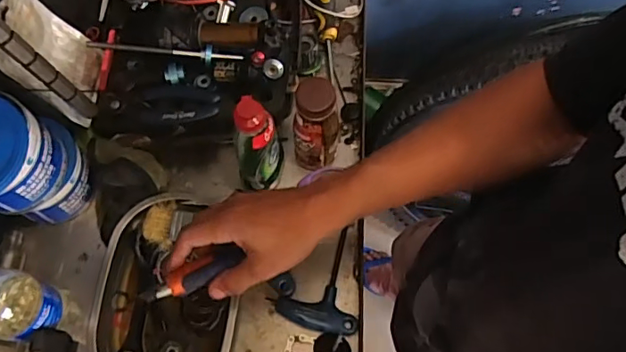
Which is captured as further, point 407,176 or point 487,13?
point 487,13

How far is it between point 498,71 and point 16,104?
825mm

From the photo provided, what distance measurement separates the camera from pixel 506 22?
1072 mm

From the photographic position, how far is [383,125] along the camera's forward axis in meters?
1.16

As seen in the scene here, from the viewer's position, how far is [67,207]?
1.850ft

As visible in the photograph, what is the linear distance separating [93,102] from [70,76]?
1.54 inches

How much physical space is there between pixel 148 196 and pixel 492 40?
0.84 meters

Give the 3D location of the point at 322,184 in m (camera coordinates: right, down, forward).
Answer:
(0.007, 0.007, 0.460)

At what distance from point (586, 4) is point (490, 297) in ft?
2.80

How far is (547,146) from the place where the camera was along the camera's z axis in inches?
17.69

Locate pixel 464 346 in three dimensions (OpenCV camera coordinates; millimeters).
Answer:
(112, 128, 412)

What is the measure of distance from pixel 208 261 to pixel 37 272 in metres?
0.24

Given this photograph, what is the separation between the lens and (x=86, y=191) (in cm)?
58.4

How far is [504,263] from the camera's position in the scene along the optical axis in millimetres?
403

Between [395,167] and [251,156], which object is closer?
[395,167]

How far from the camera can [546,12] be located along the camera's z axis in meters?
1.05

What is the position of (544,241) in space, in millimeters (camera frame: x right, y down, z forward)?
(150, 42, 359)

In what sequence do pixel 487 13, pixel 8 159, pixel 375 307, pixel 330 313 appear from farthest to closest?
pixel 375 307, pixel 487 13, pixel 330 313, pixel 8 159

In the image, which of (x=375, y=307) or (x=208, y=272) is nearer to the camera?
(x=208, y=272)

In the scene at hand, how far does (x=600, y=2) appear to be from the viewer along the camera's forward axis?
1026 millimetres

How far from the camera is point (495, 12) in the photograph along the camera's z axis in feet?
3.43

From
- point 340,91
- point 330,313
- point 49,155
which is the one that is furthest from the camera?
point 340,91

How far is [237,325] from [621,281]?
0.39 metres
